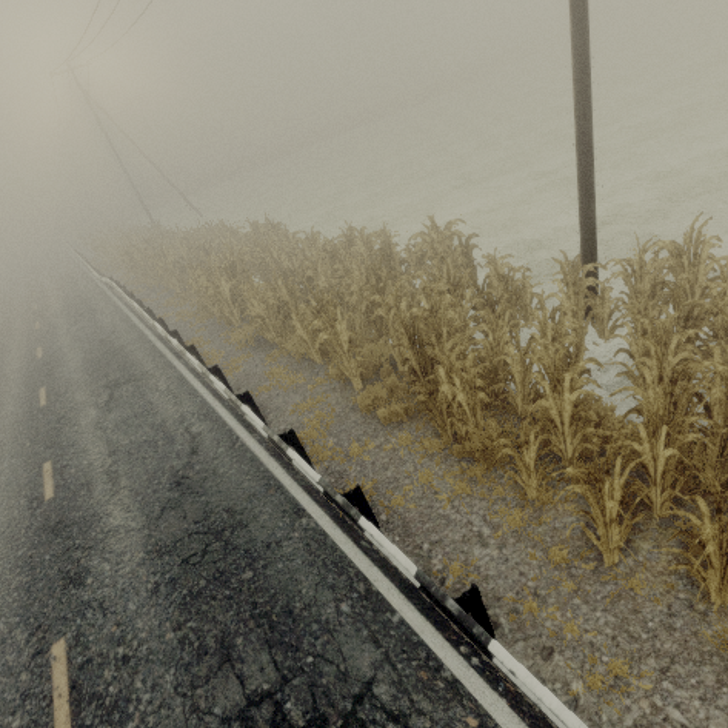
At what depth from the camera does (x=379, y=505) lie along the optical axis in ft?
22.8

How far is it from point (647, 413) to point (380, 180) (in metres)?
29.7

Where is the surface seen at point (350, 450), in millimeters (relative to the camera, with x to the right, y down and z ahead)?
(-225, 1472, 8279)

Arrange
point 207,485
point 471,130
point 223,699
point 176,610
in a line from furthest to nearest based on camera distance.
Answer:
point 471,130, point 207,485, point 176,610, point 223,699

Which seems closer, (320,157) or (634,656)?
(634,656)

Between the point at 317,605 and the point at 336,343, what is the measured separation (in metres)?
4.82

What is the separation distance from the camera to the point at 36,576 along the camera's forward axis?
780 centimetres

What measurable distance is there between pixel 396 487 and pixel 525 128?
97.1 ft

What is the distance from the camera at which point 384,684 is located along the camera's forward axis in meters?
4.64

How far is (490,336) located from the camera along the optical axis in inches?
306

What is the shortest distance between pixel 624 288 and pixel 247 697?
10079 millimetres

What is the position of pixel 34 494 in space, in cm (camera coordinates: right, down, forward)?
(-673, 270, 1010)

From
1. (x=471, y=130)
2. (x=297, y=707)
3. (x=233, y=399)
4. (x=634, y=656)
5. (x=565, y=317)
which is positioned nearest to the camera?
(x=634, y=656)

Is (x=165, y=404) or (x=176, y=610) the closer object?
(x=176, y=610)

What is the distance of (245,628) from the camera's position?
567 cm

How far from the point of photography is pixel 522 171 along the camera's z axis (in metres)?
22.0

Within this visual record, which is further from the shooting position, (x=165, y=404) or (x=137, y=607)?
(x=165, y=404)

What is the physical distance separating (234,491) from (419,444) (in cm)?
313

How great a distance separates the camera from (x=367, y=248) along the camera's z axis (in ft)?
49.0

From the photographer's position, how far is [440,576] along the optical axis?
5637mm

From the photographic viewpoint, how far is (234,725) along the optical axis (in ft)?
15.5
